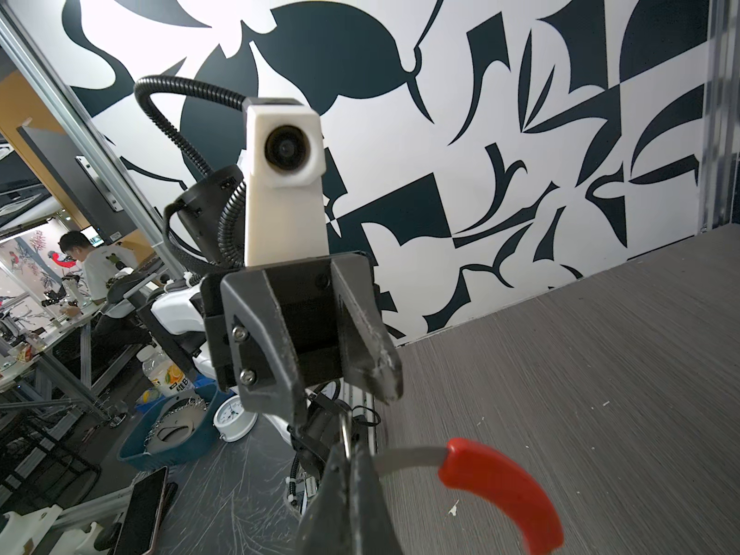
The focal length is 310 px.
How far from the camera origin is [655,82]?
56.7 cm

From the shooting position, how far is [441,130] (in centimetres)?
57.8

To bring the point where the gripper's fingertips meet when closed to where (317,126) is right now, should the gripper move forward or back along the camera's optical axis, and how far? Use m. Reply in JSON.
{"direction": "forward", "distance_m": 0.054}

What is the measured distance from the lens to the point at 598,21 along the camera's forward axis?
525 millimetres

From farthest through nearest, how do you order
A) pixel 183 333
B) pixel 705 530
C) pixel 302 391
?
pixel 183 333, pixel 705 530, pixel 302 391

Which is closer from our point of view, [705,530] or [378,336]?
[378,336]

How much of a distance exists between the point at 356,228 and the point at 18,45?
62.2 centimetres

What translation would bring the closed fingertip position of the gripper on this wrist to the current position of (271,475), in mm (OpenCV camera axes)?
(-171, 283, 453)

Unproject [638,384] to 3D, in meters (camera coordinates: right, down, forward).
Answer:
(0.362, 0.137, 0.448)

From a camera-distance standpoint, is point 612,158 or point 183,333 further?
point 612,158

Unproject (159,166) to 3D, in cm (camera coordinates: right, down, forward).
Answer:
(-40.6, -19.9, 57.2)

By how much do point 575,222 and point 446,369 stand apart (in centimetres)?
39.3

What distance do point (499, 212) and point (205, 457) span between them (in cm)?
78.8

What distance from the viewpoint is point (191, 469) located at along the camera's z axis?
2.076 feet

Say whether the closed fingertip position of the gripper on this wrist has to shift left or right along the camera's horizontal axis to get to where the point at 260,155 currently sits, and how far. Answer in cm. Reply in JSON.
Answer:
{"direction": "left", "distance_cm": 4.4}

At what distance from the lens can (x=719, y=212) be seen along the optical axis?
0.648m

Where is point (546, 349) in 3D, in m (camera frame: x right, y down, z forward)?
(0.295, 0.115, 0.546)

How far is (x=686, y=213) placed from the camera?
2.195 ft

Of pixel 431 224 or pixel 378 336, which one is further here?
pixel 431 224

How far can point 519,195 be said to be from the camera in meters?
0.639

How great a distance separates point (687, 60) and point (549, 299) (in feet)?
1.381

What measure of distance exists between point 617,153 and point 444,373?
19.81 inches

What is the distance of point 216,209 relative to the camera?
0.695 ft

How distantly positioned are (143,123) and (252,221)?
569mm

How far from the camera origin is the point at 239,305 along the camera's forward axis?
5.43 inches

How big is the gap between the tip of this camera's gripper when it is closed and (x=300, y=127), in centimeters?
13.0

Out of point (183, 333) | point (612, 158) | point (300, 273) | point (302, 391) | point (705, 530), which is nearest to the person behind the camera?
point (302, 391)
